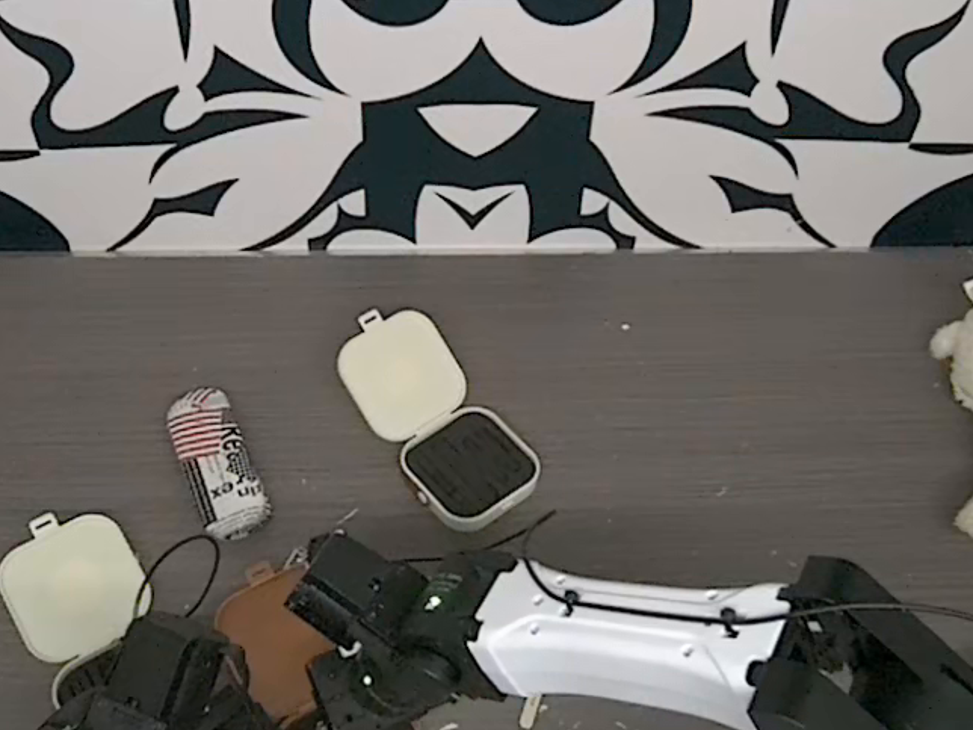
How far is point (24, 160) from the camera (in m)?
1.18
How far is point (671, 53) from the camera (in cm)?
109.4
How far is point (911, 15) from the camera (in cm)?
105.5
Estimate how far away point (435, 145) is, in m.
1.16
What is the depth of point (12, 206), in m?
1.21
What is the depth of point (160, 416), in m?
1.07
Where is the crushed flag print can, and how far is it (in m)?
(233, 493), 1.000 m
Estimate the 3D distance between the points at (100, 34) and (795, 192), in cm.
72.3
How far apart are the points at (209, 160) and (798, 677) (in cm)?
85.1
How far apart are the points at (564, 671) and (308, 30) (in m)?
0.68
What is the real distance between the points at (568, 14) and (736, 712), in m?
0.71
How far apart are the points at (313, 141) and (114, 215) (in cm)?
24.1
